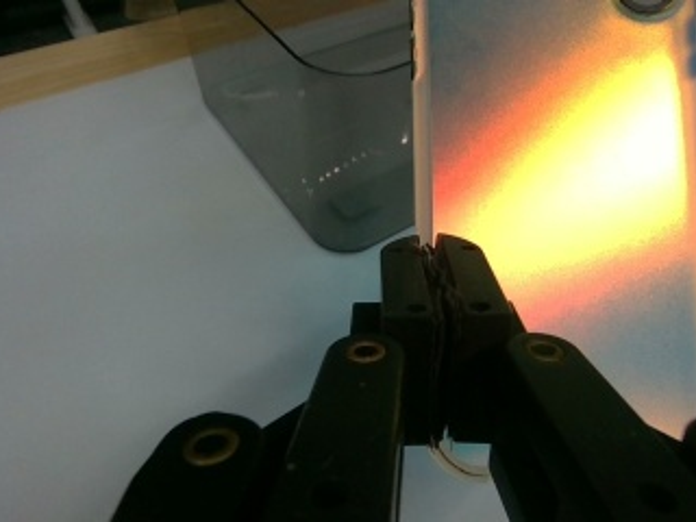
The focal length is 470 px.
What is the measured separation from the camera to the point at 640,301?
10.1 centimetres

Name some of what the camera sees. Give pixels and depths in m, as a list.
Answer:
- bin (312, 140): 0.181 m

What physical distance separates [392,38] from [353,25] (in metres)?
0.03

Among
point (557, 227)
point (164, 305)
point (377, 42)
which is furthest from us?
point (377, 42)

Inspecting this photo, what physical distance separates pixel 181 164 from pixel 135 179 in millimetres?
25

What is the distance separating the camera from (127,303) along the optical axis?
0.712 feet

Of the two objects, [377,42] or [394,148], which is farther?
[377,42]

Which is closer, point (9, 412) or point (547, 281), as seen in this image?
point (547, 281)

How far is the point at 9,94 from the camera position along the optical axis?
33.3 centimetres

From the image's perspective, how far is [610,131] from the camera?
0.342ft

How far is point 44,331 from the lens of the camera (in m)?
0.21

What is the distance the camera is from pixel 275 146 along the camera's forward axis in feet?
0.72

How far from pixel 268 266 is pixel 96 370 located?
3.25 inches

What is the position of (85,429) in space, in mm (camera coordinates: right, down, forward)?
(-98, 64, 185)

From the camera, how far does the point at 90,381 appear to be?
196 mm

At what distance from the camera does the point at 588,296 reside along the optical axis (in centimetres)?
10.2

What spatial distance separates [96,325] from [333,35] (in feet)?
0.86

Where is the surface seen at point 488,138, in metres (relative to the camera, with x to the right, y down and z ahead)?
(0.032, -0.028, 0.106)
